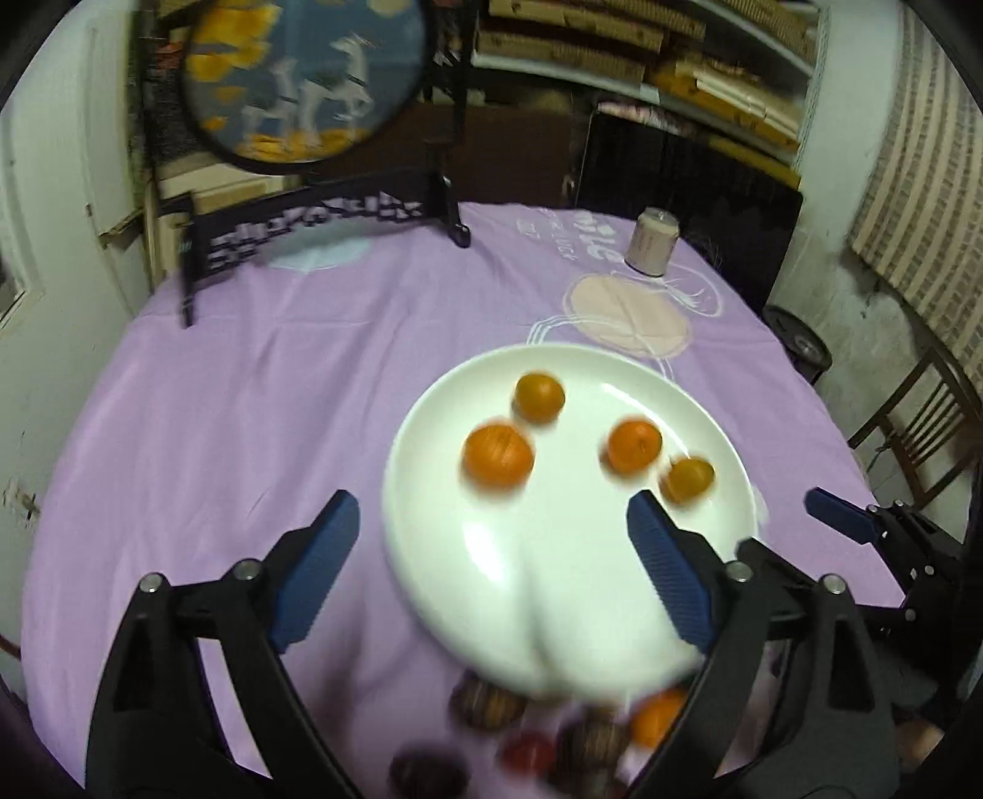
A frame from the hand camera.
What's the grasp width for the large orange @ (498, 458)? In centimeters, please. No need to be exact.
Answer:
4 cm
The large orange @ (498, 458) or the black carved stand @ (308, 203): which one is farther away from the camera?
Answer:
the black carved stand
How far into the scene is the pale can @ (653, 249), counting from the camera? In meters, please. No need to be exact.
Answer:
0.48 m
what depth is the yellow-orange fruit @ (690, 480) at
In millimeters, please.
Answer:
230 mm
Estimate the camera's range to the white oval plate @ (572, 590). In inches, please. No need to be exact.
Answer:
8 in
